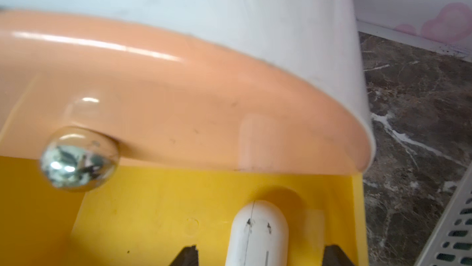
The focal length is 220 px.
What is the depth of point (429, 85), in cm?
29.7
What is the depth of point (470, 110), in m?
0.280
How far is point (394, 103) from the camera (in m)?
0.295
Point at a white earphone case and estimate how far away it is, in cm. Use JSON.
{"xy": [255, 260], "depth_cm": 13.9}
